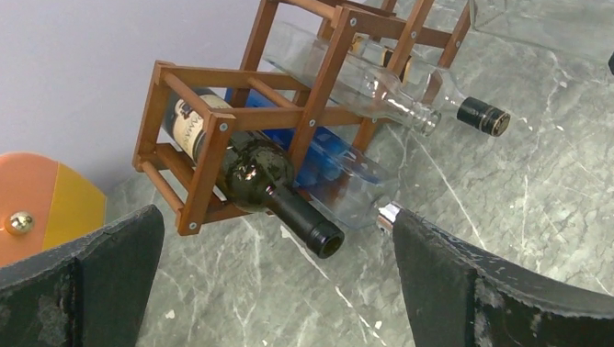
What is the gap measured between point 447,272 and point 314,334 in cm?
37.5

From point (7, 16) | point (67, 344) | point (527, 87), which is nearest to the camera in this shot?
point (67, 344)

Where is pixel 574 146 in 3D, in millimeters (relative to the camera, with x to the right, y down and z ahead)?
(317, -33, 478)

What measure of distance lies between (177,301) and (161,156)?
7.80 inches

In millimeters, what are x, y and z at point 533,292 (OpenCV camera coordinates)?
(42, 22, 75)

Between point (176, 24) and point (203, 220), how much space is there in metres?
0.34

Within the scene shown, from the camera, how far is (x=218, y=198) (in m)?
0.40

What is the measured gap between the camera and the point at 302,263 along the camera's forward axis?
490mm

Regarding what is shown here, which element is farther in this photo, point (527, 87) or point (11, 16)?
point (527, 87)

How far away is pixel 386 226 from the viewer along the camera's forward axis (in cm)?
40.4

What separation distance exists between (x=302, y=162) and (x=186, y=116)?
13.4 cm

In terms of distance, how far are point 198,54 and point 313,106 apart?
316mm

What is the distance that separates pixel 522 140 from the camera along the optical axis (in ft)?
1.64

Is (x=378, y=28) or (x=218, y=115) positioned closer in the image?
(x=218, y=115)

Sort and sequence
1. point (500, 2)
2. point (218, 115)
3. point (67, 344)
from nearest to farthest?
point (67, 344) → point (218, 115) → point (500, 2)

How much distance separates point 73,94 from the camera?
54.5 centimetres

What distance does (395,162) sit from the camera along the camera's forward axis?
0.54 meters

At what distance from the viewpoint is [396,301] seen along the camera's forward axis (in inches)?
17.14

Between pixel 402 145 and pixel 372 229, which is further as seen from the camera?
pixel 402 145

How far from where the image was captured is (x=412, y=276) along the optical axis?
0.13 metres

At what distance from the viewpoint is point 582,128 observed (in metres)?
0.49

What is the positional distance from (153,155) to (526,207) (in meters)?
0.42

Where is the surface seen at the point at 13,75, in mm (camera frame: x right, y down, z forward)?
(-379, -126, 491)
